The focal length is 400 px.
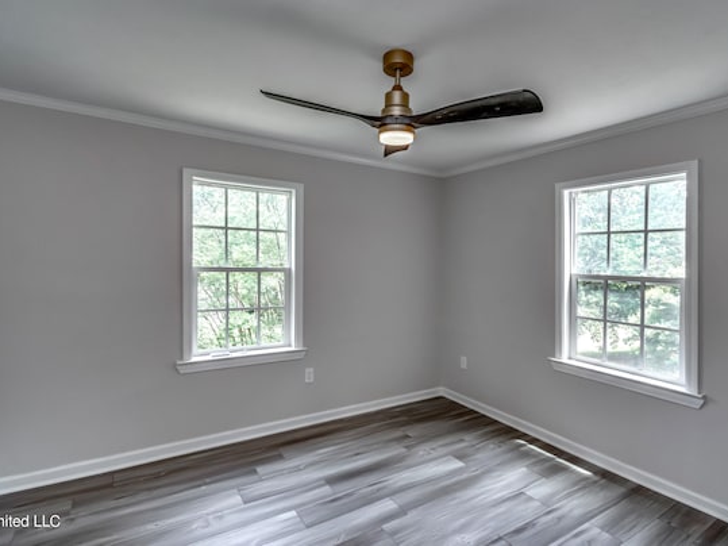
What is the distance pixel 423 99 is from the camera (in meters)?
2.36

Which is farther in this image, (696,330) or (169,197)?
(169,197)

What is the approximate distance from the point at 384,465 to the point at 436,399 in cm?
151

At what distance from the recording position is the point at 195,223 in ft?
10.1

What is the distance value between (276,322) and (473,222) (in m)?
2.12

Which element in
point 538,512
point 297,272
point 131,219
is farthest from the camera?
point 297,272

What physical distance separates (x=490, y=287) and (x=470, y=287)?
257mm

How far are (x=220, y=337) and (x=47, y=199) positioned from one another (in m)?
1.43

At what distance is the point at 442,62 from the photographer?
194 centimetres

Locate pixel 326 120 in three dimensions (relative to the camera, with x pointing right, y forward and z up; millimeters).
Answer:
(-260, 2805, 1065)

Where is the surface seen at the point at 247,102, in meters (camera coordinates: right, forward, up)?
(-0.72, 2.53, 1.07)

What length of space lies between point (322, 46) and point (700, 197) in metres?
2.34

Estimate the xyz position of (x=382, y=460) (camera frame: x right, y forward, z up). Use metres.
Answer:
(0.14, 2.92, -1.37)

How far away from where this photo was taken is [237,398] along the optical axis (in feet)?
10.6

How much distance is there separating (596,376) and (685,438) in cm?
61

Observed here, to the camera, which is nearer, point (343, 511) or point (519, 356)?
point (343, 511)

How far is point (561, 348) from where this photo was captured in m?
3.15

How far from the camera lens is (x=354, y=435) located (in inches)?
131

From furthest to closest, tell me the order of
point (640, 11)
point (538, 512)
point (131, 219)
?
point (131, 219) → point (538, 512) → point (640, 11)

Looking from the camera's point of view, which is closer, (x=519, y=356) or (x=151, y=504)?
(x=151, y=504)

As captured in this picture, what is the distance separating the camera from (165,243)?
2.94 meters

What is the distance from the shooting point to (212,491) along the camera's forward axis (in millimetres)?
2538

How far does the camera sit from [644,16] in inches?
60.5
